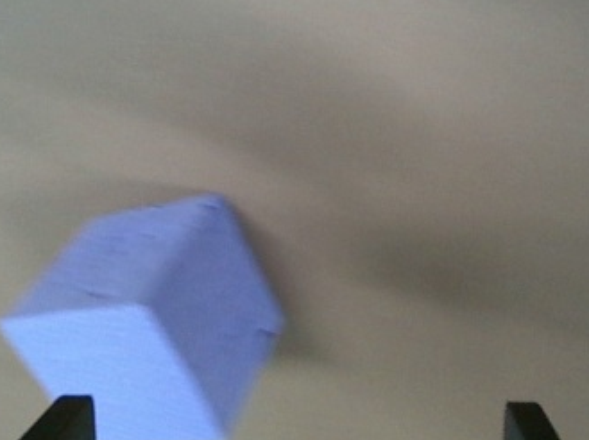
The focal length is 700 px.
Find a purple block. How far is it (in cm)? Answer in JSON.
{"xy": [153, 319], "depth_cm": 20.5}
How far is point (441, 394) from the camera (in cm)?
27.5
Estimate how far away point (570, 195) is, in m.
0.22
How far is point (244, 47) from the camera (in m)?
0.22
